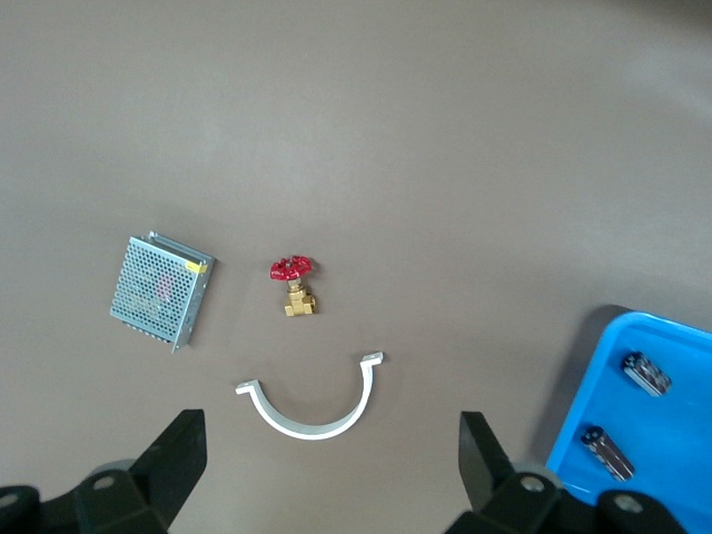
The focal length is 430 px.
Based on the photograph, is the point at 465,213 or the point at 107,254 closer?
the point at 465,213

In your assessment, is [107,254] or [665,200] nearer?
[665,200]

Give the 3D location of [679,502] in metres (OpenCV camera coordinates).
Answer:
(0.394, 0.284, 0.529)

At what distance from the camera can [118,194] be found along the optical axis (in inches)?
22.73

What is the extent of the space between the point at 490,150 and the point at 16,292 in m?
0.683

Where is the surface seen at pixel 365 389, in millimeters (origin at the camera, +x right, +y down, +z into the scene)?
(7, 149, 543)

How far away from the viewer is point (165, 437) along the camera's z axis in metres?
0.128

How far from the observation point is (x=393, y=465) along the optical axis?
0.576m

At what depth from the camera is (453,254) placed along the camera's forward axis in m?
0.528

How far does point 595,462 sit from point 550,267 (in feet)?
0.833

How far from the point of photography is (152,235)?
0.574 metres

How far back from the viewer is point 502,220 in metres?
0.515

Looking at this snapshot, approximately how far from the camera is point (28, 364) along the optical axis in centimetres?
63.3

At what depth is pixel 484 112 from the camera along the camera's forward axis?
501 millimetres

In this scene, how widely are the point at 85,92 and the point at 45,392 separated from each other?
43.4 cm

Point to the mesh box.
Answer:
(160, 292)

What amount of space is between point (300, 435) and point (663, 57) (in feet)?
2.022
